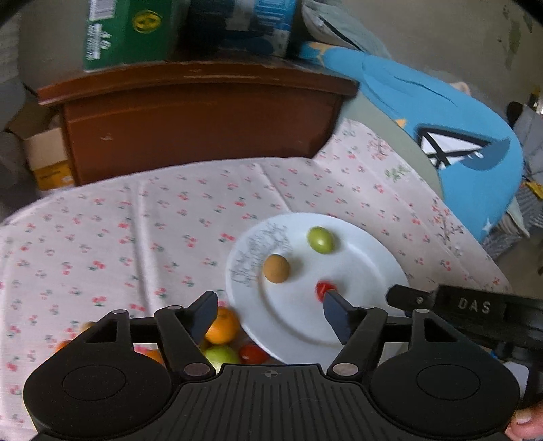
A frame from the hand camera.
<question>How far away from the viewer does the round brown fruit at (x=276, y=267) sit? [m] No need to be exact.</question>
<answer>About 0.25 metres</answer>
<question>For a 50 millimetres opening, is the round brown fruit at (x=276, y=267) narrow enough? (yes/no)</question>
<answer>Yes</answer>
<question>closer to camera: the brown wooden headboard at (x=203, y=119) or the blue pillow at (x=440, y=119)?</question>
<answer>The blue pillow</answer>
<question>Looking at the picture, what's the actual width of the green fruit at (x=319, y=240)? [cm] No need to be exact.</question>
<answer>About 3 centimetres</answer>
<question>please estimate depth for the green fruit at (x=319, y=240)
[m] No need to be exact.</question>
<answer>About 0.28 metres</answer>
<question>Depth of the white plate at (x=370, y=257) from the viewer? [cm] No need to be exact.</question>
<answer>About 30 centimetres</answer>
